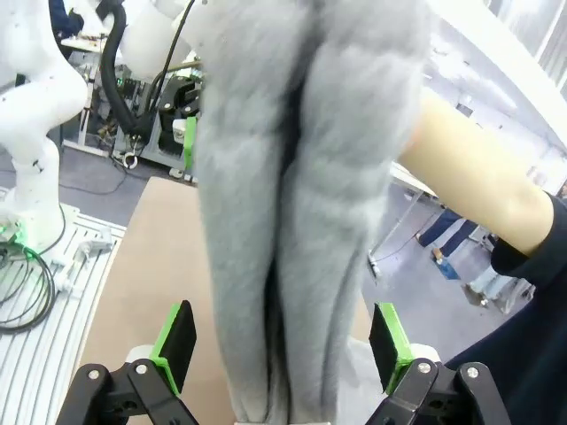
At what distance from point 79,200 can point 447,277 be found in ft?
11.20

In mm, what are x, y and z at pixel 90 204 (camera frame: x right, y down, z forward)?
(-1242, -94, 1805)

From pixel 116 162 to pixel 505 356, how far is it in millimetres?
2552

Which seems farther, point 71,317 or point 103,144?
point 103,144

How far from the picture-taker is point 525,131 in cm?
450.0

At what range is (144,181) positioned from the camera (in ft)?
7.29

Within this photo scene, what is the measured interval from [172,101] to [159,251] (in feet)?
1.47

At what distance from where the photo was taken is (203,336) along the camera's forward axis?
521 mm

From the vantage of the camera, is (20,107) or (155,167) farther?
(155,167)

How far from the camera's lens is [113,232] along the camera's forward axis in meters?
0.78

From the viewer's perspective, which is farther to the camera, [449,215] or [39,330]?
[449,215]

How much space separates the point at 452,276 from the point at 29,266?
356.2cm

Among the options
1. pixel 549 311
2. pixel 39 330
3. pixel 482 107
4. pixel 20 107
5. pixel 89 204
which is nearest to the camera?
pixel 549 311

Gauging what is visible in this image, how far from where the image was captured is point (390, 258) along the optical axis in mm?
2869

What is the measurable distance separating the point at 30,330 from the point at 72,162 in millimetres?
1981

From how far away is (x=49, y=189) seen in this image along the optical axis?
0.58 meters

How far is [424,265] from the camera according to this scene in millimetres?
3093

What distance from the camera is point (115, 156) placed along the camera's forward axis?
2.21 meters

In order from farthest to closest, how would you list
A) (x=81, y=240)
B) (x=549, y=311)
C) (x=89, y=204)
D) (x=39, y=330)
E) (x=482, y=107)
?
(x=482, y=107) > (x=89, y=204) > (x=81, y=240) > (x=39, y=330) > (x=549, y=311)

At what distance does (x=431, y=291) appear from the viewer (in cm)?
273.4

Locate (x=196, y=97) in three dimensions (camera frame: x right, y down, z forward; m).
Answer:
(-0.075, -0.103, 0.252)

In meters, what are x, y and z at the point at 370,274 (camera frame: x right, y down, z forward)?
(0.710, 0.454, 2.550)

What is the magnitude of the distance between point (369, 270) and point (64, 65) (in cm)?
251.4
